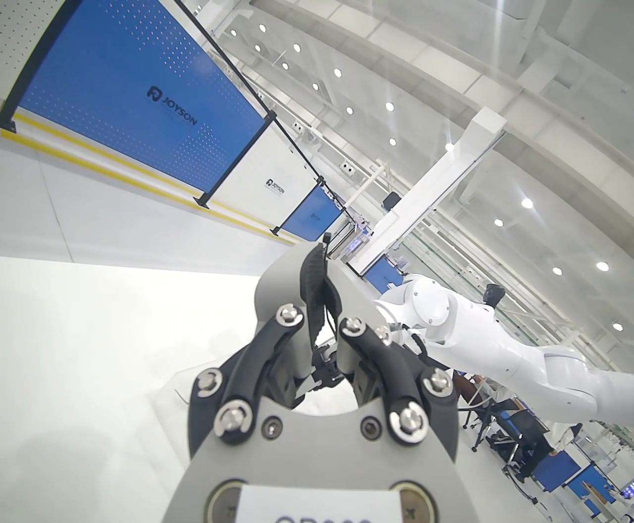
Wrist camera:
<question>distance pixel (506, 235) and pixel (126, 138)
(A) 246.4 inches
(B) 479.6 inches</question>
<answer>A</answer>
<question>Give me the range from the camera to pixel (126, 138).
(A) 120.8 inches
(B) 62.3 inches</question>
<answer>B</answer>
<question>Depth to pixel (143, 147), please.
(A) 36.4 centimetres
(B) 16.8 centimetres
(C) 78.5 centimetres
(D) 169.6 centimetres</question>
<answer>D</answer>
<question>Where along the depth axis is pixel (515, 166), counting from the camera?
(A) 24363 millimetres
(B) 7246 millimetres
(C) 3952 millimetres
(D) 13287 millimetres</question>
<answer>C</answer>
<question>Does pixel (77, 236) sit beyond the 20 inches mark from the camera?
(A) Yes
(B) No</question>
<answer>A</answer>
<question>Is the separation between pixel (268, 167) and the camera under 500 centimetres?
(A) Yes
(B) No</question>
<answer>A</answer>
